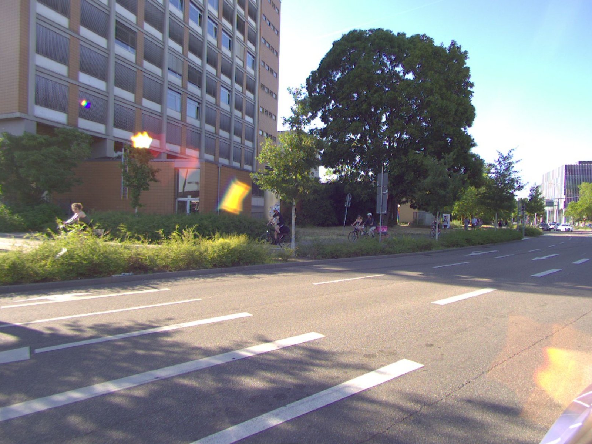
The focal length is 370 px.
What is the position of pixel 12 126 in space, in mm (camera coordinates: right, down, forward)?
(-20199, -6546, 25820)

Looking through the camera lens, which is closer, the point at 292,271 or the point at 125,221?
the point at 292,271

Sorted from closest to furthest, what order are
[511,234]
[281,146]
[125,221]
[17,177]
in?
[281,146] → [125,221] → [17,177] → [511,234]

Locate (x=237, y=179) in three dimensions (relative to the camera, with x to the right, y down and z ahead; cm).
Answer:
(-468, -326, 2933)

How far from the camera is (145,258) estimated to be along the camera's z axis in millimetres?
9870

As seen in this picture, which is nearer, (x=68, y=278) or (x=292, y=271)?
(x=68, y=278)

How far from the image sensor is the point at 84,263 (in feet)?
28.4

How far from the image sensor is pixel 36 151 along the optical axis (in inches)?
883

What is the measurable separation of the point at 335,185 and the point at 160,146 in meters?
19.6

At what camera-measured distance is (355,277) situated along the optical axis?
32.8 feet

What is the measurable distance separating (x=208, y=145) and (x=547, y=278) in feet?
136

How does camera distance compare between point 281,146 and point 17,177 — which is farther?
point 17,177

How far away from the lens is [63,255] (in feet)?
28.8

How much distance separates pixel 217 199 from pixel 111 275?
1806cm

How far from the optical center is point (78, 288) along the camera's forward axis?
7.94m

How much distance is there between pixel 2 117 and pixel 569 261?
114ft

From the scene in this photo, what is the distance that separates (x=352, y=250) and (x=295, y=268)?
167 inches

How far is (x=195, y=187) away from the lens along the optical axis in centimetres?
2897

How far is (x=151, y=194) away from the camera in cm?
2682

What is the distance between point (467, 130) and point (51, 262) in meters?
33.6

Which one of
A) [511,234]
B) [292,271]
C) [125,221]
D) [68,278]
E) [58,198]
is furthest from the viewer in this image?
[511,234]

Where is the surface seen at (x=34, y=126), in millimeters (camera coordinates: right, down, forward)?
(-18777, -6601, 25981)

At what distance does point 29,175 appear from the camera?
879 inches
